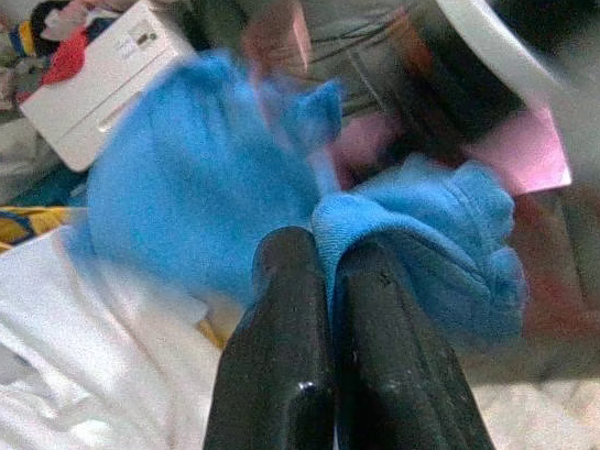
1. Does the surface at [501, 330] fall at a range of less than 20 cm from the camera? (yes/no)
yes
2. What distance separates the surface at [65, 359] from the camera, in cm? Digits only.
64
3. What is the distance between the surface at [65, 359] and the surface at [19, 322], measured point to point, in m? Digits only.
0.08
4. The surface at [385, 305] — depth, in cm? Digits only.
7
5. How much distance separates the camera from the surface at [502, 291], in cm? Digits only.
12
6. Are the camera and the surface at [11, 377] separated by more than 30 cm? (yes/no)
yes
